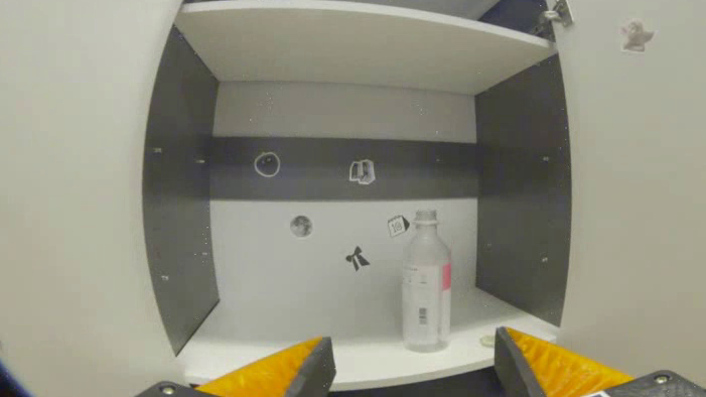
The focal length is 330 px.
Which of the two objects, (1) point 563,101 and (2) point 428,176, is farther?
(2) point 428,176

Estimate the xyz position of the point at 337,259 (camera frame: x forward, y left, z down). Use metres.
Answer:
(0.572, 0.029, 0.125)

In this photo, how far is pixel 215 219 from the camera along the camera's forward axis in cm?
53.6

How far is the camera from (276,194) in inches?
21.81

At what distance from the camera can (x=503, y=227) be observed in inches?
20.60

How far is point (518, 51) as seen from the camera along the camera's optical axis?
0.38 metres

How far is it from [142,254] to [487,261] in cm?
55.8

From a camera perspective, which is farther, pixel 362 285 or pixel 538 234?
pixel 362 285

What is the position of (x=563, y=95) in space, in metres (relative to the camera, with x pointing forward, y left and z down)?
(0.353, -0.287, -0.161)

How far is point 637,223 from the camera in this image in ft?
0.80

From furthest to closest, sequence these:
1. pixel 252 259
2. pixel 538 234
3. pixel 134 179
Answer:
pixel 252 259
pixel 538 234
pixel 134 179

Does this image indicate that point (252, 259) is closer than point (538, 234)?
No

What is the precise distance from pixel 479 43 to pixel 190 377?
0.61 meters

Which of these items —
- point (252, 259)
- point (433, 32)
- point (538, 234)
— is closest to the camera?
point (433, 32)

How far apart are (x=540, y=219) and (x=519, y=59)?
0.930ft

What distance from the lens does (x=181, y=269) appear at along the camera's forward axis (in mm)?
385

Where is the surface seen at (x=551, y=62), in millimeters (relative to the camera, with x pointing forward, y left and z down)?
(369, -287, -227)

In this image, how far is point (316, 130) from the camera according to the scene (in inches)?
22.20

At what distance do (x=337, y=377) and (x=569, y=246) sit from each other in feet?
1.15

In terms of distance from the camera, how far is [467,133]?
61.2cm

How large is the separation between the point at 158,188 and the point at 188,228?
0.12 meters

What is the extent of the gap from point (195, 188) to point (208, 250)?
127 millimetres

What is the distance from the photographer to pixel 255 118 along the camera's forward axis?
54.6 cm
